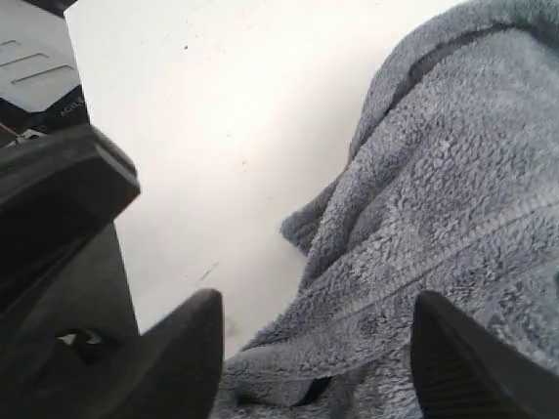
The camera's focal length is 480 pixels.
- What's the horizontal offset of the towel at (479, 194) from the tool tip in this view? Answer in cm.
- right 6.0 centimetres
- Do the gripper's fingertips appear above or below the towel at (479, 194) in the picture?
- below
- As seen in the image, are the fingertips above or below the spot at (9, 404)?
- above
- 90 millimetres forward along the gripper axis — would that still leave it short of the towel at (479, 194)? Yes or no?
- no
